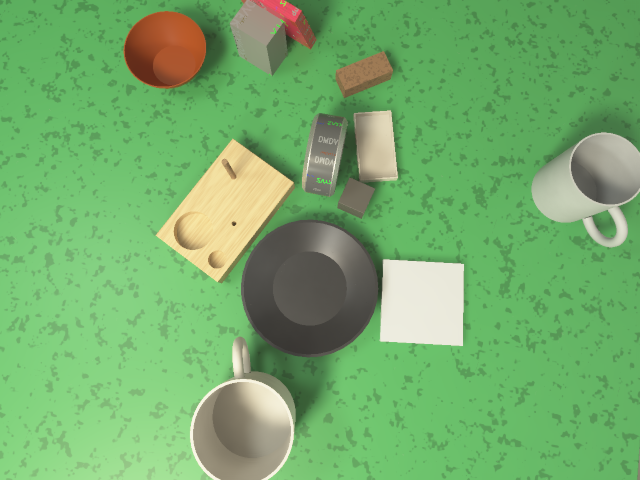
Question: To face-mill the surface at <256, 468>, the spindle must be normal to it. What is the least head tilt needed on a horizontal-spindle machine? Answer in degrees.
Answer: about 1°

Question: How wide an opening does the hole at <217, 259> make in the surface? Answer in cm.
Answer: about 2.0 centimetres

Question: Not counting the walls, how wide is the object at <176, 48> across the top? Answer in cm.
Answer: about 8.9 centimetres

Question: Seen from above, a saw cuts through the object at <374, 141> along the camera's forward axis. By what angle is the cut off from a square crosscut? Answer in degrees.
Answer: about 86°

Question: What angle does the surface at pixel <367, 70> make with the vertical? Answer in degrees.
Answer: about 90°

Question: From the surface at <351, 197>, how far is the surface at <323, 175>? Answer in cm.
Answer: about 5.3 centimetres

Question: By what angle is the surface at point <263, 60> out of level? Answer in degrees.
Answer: about 90°

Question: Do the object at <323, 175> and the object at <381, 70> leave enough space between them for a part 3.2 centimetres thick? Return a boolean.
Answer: true

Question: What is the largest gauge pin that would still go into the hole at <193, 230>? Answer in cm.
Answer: about 4.2 centimetres

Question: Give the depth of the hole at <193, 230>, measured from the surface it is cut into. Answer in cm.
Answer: about 1.2 centimetres

